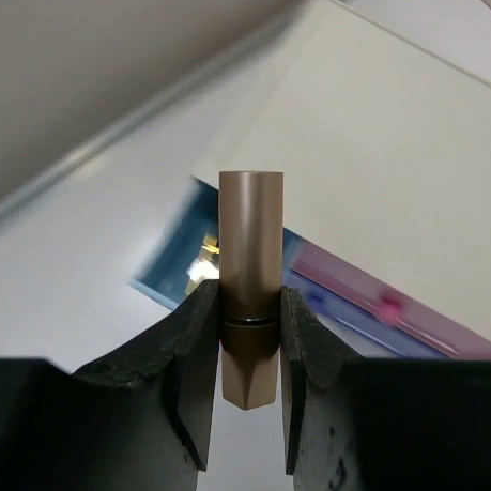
> Determine the physical width of the slim brown-gold stick near 250,266.
(A) 0.5 centimetres
(B) 1.0 centimetres
(C) 4.0 centimetres
(D) 2.0 centimetres
D
> The length of the slim brown-gold stick near 250,266 is what?
(A) 7.8 centimetres
(B) 16.0 centimetres
A
> In three-dimensional space, how far apart are the white box near 407,170 and the slim brown-gold stick near 250,266?
(A) 4.5 centimetres
(B) 18.0 centimetres
(C) 9.0 centimetres
B
